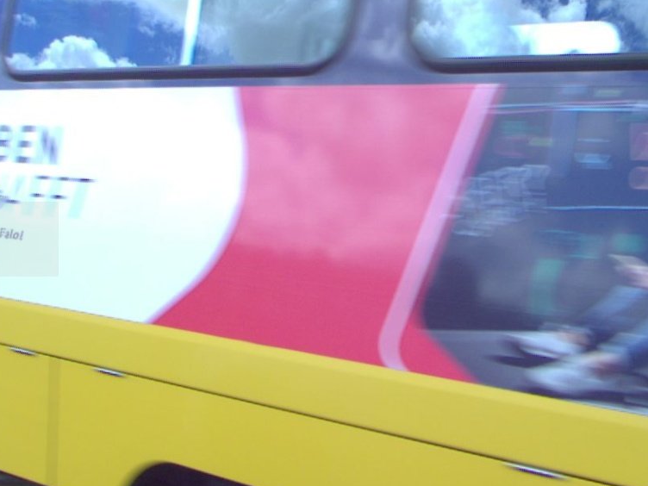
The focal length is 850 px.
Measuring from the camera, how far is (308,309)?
2290 millimetres

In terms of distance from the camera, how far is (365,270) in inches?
87.3

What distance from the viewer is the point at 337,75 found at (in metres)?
2.31

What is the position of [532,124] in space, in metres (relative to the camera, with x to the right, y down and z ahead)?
(0.49, -0.27, 1.99)

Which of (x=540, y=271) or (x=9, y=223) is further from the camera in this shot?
(x=9, y=223)

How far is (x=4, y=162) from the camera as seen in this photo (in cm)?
307

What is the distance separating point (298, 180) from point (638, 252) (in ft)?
3.11

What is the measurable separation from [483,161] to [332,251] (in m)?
0.49

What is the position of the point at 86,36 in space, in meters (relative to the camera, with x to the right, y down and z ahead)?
(-1.04, -0.87, 3.83)

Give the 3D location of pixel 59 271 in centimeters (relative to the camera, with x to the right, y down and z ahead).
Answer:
(-87, 9, 284)

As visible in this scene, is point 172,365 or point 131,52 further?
point 131,52

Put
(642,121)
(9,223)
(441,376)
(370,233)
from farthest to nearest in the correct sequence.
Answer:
(9,223), (370,233), (441,376), (642,121)

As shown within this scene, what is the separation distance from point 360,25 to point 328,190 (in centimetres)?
56

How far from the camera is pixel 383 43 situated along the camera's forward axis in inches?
93.4

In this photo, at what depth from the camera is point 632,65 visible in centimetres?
189

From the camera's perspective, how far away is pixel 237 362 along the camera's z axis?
2382mm

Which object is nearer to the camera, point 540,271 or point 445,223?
point 540,271

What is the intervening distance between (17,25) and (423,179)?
2.23 m

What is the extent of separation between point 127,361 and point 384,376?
2.94 feet

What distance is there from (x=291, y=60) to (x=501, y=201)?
0.76m

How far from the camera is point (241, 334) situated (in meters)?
2.39

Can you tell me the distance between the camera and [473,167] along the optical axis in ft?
6.74

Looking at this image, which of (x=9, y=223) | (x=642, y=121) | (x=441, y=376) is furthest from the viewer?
(x=9, y=223)
